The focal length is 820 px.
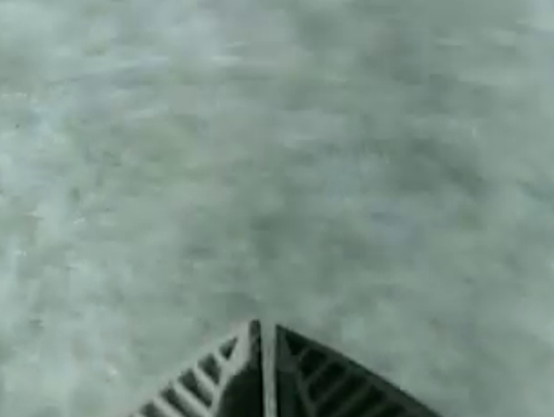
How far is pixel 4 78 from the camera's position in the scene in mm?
147

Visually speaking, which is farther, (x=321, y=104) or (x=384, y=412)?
(x=321, y=104)

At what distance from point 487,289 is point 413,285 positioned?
0.015m

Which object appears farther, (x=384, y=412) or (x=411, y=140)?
(x=411, y=140)

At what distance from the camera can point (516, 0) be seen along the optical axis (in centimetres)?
16.7

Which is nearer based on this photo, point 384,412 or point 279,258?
point 384,412

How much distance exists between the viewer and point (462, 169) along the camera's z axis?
158mm

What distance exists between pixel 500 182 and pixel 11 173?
91 millimetres

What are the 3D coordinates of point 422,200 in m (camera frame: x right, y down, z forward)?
(0.028, -0.002, 0.156)

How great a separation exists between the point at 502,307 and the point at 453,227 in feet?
0.058

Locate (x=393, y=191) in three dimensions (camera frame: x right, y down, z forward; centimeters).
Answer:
(2.2, -0.3, 15.5)

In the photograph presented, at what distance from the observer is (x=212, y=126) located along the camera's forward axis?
15.1 centimetres

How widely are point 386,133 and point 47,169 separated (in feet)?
0.204

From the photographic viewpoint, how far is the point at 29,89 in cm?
14.7

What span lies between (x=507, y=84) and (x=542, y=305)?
0.044 m

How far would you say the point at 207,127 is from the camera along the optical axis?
5.95 inches

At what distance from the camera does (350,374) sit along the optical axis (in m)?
0.107

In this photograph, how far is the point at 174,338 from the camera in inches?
5.69

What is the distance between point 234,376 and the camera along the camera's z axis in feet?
0.350

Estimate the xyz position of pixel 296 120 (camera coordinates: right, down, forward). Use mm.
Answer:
(4, -16, 154)

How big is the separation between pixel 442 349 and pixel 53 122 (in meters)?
0.081
